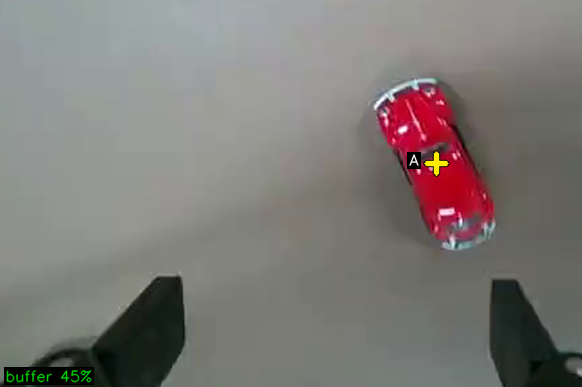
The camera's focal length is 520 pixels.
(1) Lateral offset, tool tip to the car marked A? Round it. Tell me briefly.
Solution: Roughly 0.05 m to the right for the car marked A.
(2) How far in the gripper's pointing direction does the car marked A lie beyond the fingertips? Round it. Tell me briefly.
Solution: 0.17 m more.
